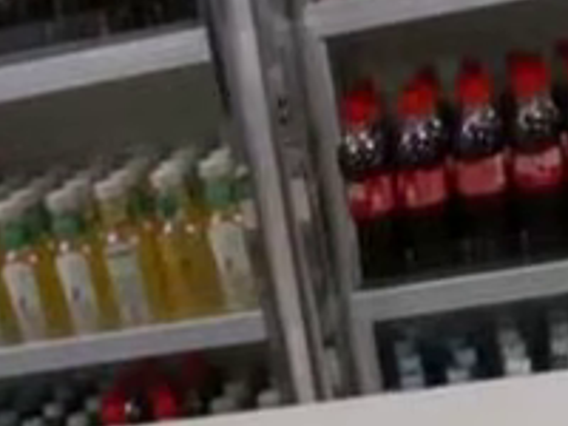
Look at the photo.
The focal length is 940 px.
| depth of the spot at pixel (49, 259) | 128.4 cm |
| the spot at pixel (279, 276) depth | 109.5 cm |
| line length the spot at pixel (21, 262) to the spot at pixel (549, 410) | 87.2 cm |
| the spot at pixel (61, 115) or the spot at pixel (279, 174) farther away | the spot at pixel (61, 115) |
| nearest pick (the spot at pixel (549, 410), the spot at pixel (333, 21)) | the spot at pixel (549, 410) |
